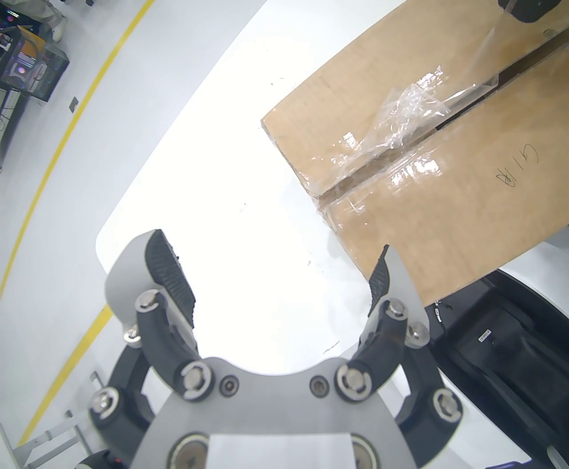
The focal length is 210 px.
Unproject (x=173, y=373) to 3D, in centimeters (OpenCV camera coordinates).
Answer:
(-3.2, 4.3, 6.3)

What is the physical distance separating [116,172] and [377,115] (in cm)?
176.2

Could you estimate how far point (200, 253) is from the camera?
0.459 meters

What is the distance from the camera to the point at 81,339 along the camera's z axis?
1563 millimetres

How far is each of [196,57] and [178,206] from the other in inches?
50.02

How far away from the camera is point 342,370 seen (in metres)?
0.060

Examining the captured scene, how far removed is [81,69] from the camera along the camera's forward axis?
63.64 inches

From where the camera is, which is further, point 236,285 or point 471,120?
point 236,285

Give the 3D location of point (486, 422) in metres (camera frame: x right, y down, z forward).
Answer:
(0.520, 0.460, 0.450)

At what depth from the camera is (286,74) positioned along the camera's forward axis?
398 mm

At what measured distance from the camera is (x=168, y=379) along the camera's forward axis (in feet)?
0.206

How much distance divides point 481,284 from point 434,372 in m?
0.771

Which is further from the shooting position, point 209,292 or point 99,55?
point 99,55

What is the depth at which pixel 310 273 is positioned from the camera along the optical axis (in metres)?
0.378

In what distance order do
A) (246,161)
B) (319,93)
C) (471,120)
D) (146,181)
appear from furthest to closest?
(146,181), (246,161), (319,93), (471,120)

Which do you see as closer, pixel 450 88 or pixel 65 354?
pixel 450 88

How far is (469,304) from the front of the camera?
1.977 feet

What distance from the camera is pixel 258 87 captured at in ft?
1.368

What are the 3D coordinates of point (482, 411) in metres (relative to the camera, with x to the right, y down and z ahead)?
(0.511, 0.435, 0.461)

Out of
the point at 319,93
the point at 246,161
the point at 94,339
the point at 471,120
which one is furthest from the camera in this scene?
the point at 94,339

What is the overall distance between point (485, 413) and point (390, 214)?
67.4 cm

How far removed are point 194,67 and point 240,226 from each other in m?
1.332
